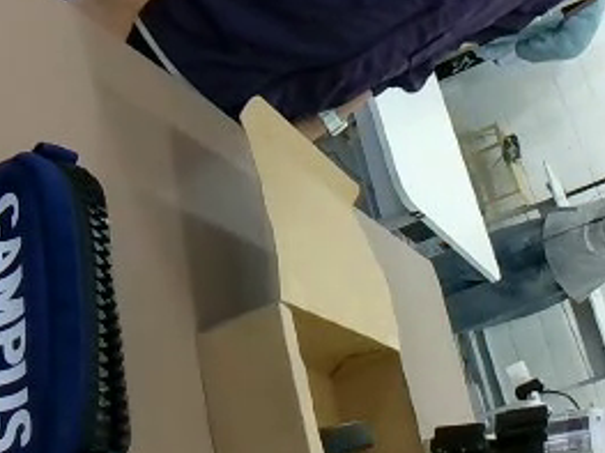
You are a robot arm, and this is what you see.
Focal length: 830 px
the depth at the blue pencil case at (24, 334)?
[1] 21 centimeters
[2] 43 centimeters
2
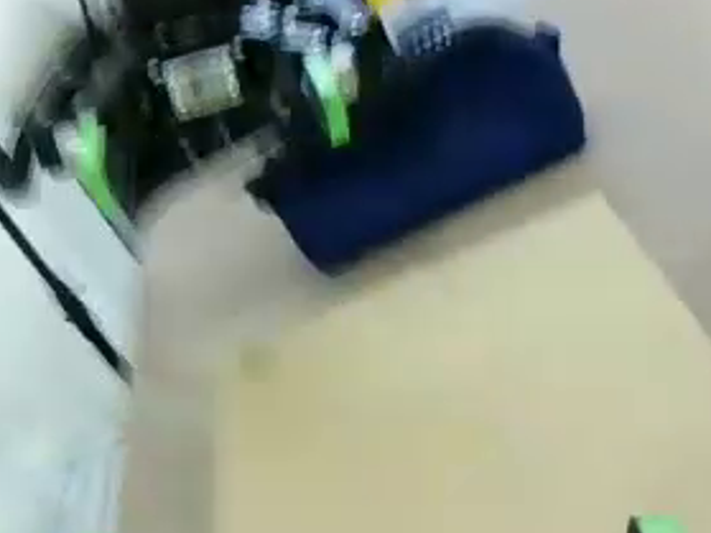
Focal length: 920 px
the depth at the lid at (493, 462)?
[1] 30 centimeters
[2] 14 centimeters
1
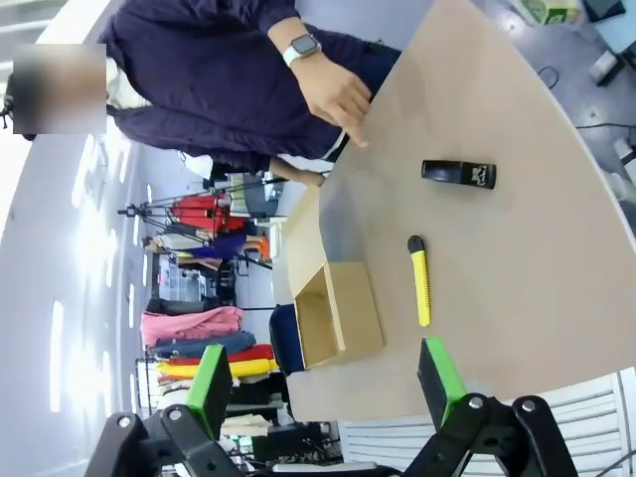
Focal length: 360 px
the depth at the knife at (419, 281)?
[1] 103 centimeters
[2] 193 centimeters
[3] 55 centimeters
3
